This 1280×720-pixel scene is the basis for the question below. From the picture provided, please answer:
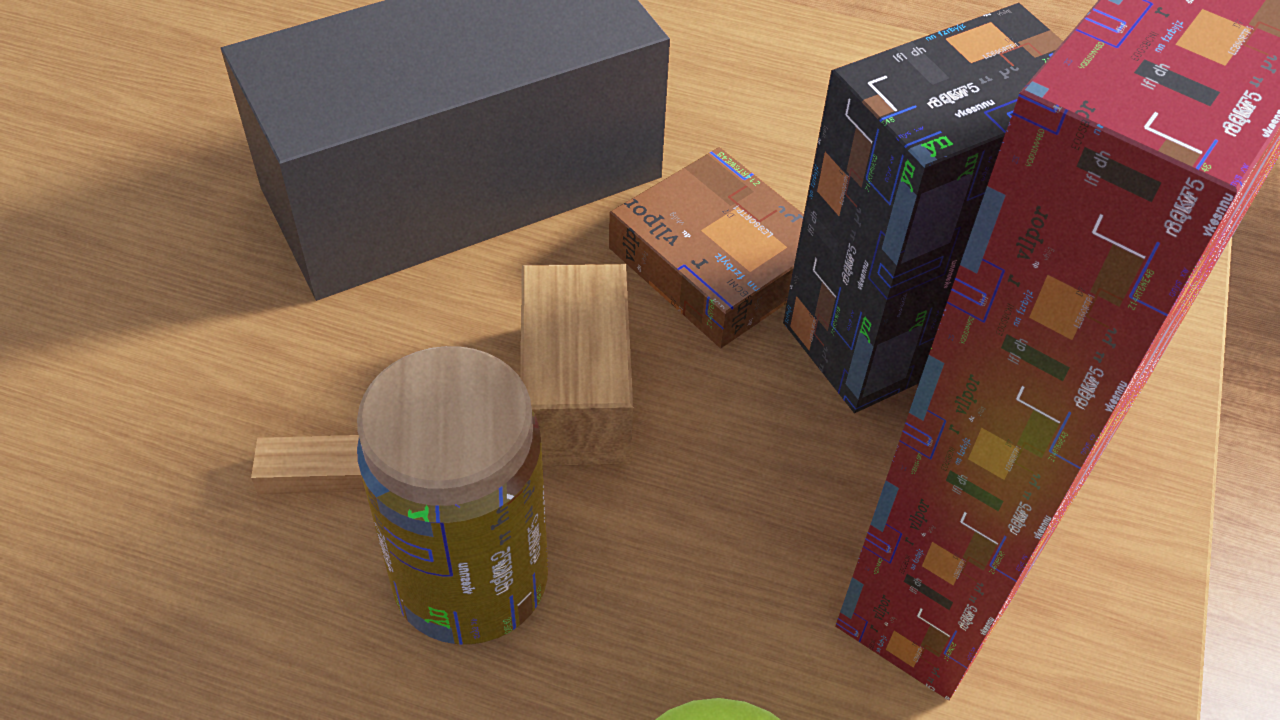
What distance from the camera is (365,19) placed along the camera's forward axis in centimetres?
61.5

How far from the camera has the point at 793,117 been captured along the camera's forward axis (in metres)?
0.722

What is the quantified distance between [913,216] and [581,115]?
0.198 metres

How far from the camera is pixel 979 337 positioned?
36.6 centimetres

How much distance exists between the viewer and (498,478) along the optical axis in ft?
1.427

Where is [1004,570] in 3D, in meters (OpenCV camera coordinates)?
(0.123, 0.071, 0.432)

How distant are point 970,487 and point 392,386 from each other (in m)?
0.200

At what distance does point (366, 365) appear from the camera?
607 millimetres

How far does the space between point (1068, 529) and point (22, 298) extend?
1.662ft

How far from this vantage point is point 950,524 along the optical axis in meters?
0.434

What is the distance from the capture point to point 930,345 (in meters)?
0.585

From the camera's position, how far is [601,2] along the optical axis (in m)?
0.628

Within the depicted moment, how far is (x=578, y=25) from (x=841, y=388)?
8.48 inches

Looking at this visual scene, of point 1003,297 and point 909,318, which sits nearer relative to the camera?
point 1003,297

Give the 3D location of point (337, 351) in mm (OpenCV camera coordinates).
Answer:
(-145, -4, 612)

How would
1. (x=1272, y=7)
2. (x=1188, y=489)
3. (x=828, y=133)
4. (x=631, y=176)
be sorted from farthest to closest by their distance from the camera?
(x=631, y=176) > (x=1188, y=489) > (x=828, y=133) > (x=1272, y=7)

